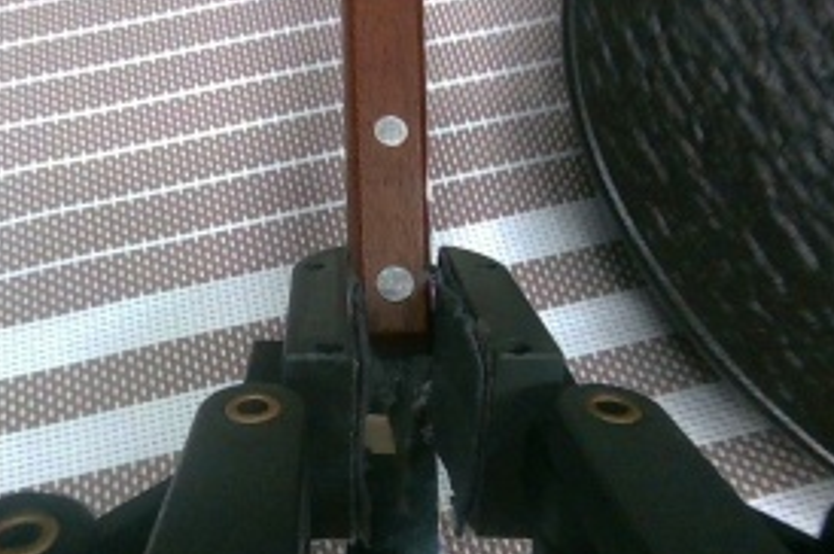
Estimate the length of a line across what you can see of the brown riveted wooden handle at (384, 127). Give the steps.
Physical span ~ 1.1 cm
Endpoints: (348, 128), (424, 126)
Span in the image = sqrt((424 - 348)**2 + (128 - 126)**2) = 76 px
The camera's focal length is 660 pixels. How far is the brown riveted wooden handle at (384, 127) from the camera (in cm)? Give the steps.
Depth = focal length * physical span / span in the image = 660 * 1.1 / 76 = 9.6 cm
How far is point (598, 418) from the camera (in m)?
0.069
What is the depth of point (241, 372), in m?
0.135
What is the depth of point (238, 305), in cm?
14.1
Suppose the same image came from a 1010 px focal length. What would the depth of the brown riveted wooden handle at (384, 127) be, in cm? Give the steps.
Depth = focal length * physical span / span in the image = 1010 * 1.1 / 76 = 14.6 cm
